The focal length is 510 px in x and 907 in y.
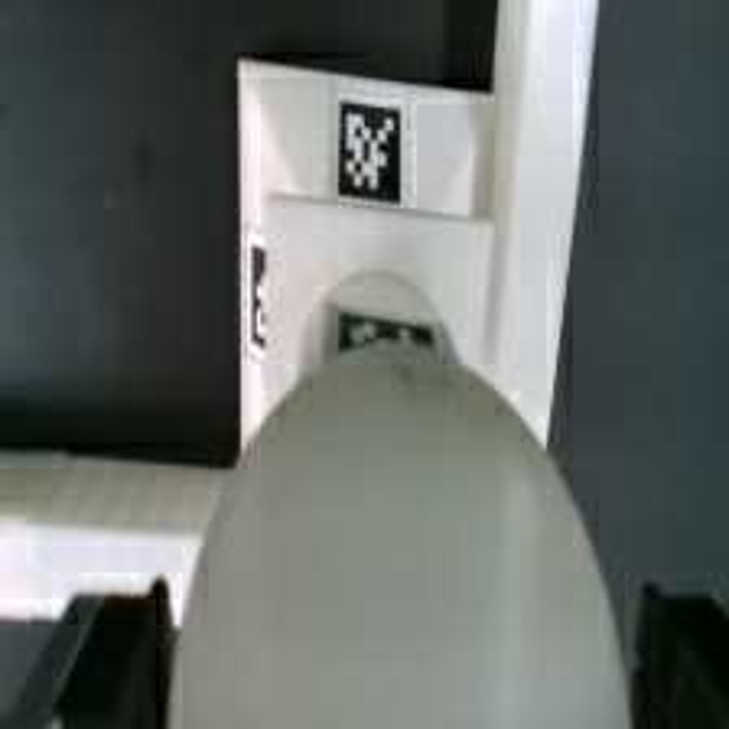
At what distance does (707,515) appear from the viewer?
0.224 meters

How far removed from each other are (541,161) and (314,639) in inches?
5.08

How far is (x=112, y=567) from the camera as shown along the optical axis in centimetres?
17.4

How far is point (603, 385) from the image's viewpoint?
209 mm

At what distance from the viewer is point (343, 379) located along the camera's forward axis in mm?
66

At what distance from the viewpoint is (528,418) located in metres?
0.176

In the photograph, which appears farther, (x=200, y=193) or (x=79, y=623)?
(x=200, y=193)

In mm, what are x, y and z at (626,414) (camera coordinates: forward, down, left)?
(212, 13, -106)

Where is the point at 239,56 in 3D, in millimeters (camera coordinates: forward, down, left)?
(176, -58, 45)

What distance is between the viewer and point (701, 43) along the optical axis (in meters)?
0.187

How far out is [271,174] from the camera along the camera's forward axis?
0.549 ft

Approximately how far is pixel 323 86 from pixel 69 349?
0.355 feet

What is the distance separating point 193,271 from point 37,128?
5.7 cm

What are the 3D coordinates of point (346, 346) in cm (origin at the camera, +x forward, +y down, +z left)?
(10.5, -0.1, 0.5)

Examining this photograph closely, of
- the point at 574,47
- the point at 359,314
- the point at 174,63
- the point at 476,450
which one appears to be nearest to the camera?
the point at 476,450

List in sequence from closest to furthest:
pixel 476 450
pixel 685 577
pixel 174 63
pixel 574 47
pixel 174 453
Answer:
pixel 476 450 < pixel 574 47 < pixel 174 63 < pixel 174 453 < pixel 685 577

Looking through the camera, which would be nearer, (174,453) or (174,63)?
(174,63)

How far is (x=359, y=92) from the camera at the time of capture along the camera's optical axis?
171 mm

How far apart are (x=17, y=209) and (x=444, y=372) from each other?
0.575ft

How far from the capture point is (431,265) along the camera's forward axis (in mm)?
128

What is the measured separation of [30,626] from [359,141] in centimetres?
17.3

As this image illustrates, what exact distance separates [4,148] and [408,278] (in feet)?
0.475
